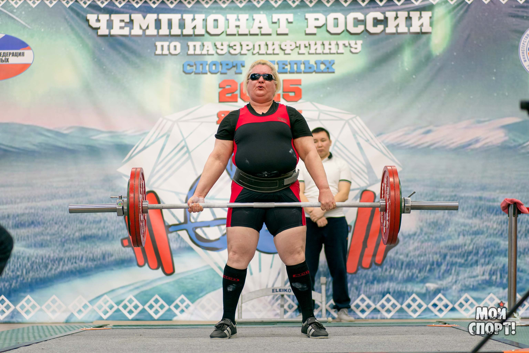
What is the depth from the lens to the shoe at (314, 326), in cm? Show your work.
Edge pixels: (301, 332), (327, 332)
Actual size parallel to the image plane: about 14.8 cm
Apparent size = 327 - 301 = 26 px
Focal length: about 810 px
Depth = focal length * actual size / apparent size = 810 * 14.8 / 26 = 461.1 cm
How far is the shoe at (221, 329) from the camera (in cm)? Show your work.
Edge pixels: (209, 335), (237, 335)
Actual size parallel to the image plane: about 15.3 cm
Apparent size = 237 - 209 = 28 px
Depth = focal length * actual size / apparent size = 810 * 15.3 / 28 = 442.6 cm
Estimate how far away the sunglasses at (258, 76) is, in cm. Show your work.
Edge pixels: (249, 77), (273, 77)
Actual size parallel to the image plane: about 14.5 cm
Apparent size = 273 - 249 = 24 px
Depth = focal length * actual size / apparent size = 810 * 14.5 / 24 = 489.4 cm
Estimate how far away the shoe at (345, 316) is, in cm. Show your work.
Edge pixels: (335, 319), (354, 319)
Actual size parallel to the image plane: about 15.9 cm
Apparent size = 354 - 335 = 19 px
Depth = focal length * actual size / apparent size = 810 * 15.9 / 19 = 677.8 cm
